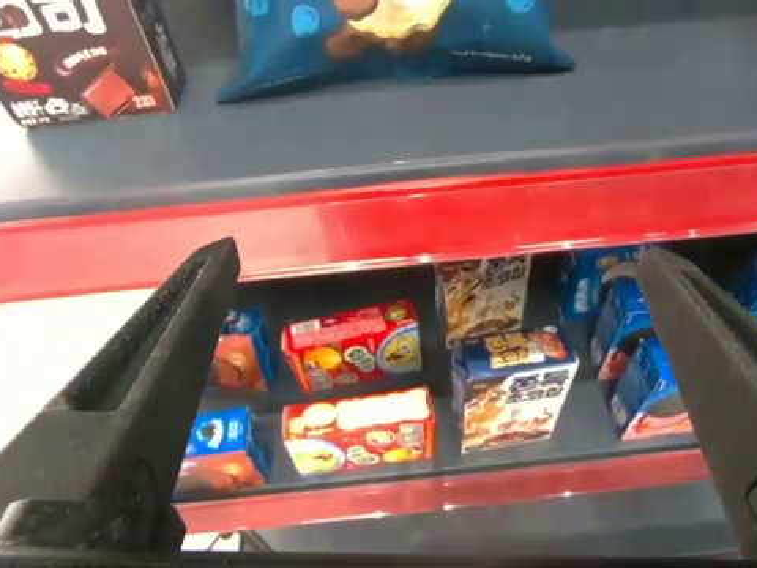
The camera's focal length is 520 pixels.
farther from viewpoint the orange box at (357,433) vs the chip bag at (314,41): the orange box
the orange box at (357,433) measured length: 6.1 inches
